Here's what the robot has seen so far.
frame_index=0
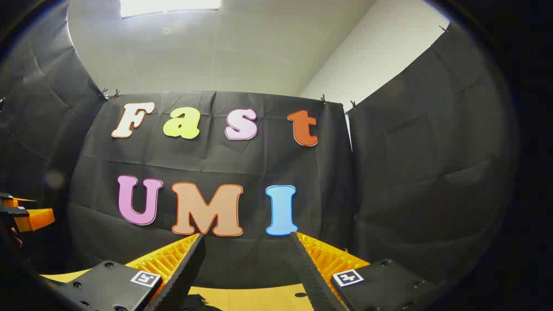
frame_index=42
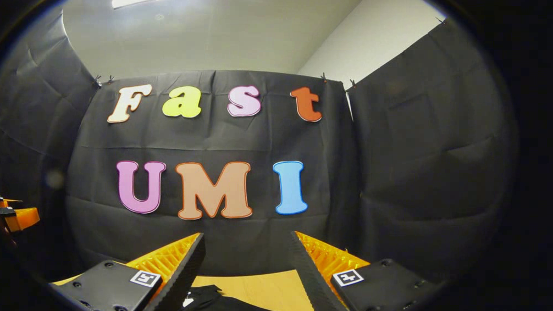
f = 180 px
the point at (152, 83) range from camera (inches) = 33.3
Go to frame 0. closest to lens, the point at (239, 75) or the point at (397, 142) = point at (397, 142)
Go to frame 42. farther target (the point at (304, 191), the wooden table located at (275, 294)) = point at (304, 191)
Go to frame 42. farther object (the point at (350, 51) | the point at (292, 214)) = point at (350, 51)
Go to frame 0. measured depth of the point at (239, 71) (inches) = 87.6
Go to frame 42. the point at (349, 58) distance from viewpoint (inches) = 58.5
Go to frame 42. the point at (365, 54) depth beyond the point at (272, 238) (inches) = 20.5
